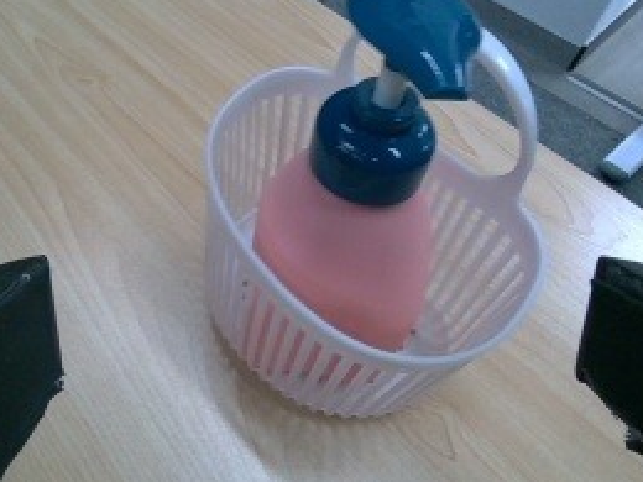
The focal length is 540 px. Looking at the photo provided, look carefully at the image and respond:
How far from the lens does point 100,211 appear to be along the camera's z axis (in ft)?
0.94

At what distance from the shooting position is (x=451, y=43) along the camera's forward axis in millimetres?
125

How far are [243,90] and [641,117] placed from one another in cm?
152.5

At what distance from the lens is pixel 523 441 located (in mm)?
253

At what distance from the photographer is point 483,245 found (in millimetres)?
224

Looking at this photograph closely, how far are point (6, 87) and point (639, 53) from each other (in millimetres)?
1770

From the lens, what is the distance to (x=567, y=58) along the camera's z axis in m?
1.52

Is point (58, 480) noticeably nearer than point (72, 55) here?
Yes

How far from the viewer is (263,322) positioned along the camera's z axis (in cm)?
19.6

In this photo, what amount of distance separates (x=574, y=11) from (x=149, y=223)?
149.4cm

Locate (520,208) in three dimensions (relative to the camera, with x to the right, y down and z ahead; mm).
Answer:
(72, -12, 204)

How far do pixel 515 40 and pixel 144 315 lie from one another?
1585 millimetres

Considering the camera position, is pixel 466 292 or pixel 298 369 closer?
pixel 298 369

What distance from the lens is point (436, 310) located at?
0.26m

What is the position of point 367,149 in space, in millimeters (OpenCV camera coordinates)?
(13, -26, 158)

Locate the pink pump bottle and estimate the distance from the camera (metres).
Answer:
(354,243), 0.174 metres

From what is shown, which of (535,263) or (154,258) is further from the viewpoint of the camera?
(154,258)

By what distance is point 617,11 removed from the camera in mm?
1515
